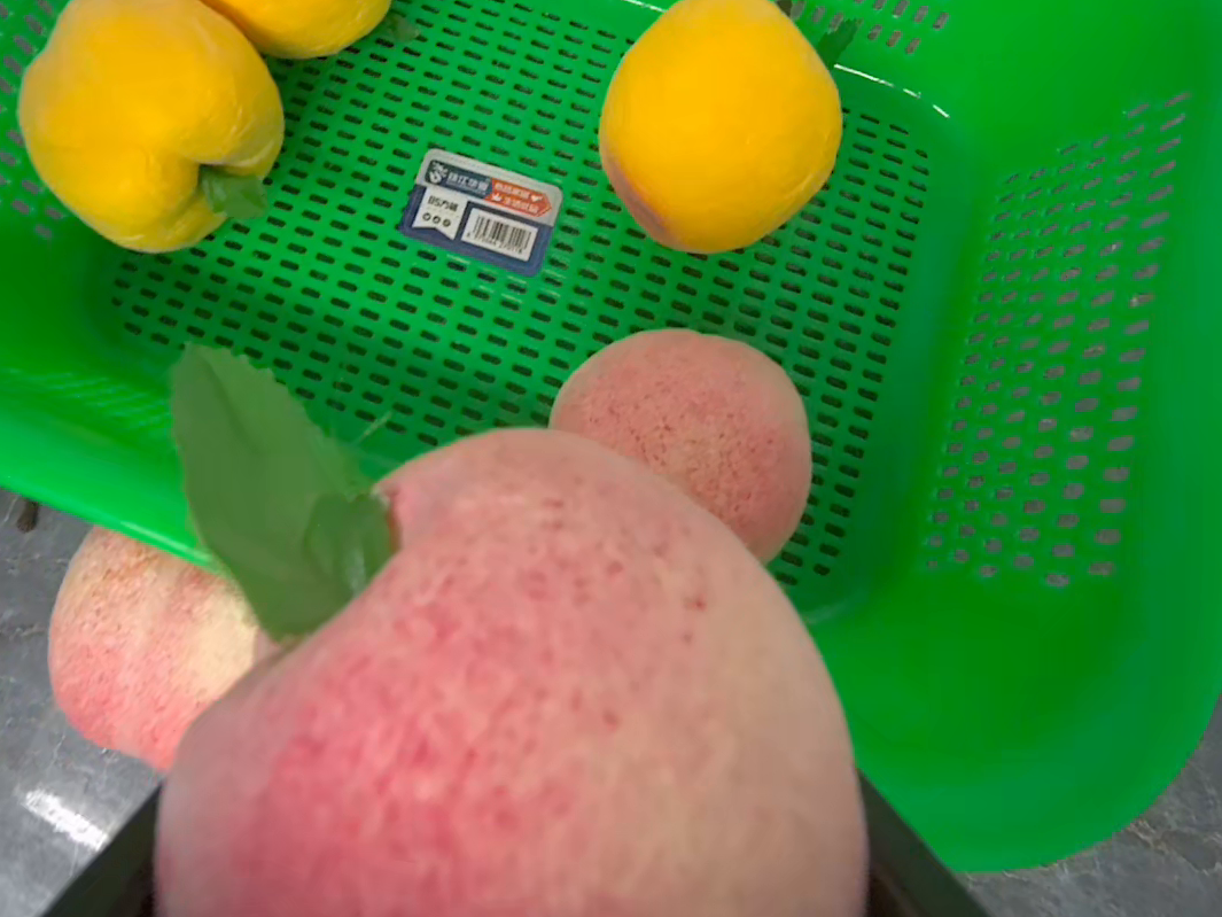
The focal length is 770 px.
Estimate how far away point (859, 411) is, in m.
0.275
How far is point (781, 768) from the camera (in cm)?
6.4
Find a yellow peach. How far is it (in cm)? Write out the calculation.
Pixel: (150, 113)
Edge pixels: (71, 210), (223, 17)
Size in the image = sqrt((223 - 71)^2 + (210 - 17)^2) = 246 px
Actual size: about 7.3 cm
Depth = focal length * actual size / size in the image = 770 * 7.3 / 246 = 22.8 cm
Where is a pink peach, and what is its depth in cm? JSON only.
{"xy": [519, 759], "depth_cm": 5.9}
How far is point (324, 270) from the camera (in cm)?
28.9
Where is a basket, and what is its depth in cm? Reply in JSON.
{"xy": [1151, 350], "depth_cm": 19.2}
